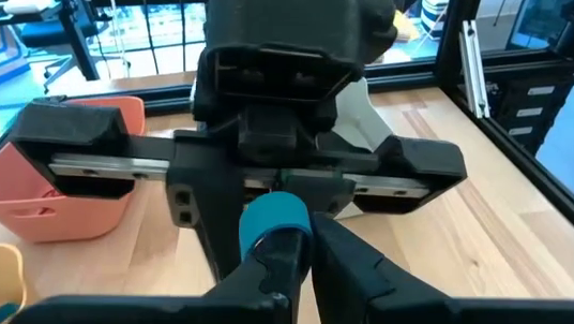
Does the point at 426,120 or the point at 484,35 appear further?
the point at 484,35

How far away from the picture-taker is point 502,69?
0.608 m

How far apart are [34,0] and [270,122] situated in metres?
2.038

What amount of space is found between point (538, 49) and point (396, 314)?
779mm

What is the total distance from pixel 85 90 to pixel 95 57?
1.900m

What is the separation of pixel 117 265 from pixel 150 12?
0.688 m

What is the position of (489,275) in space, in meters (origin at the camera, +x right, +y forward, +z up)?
(0.191, 0.329, -0.106)

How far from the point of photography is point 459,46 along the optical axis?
1.853 feet

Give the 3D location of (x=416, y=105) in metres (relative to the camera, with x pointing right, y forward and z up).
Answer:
(0.208, 0.569, 0.091)

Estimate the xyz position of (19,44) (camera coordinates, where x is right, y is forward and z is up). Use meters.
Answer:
(-2.210, 2.777, 0.969)

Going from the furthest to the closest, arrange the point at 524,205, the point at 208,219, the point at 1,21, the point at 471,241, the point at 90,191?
the point at 1,21, the point at 524,205, the point at 471,241, the point at 90,191, the point at 208,219

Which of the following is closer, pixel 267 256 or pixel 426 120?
pixel 267 256

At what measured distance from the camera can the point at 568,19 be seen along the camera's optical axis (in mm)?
581

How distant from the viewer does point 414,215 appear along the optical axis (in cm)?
39.0

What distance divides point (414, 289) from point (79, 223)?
1.277 ft

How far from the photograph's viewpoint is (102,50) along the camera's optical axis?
2645 millimetres

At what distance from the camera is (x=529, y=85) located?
616 millimetres

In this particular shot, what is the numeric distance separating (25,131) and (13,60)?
3554 millimetres

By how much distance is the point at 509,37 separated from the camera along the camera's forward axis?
2.517m

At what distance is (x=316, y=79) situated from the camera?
0.120m

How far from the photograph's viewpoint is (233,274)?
0.064 meters

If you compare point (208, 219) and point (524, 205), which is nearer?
point (208, 219)

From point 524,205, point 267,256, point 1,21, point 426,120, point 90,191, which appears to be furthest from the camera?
point 1,21
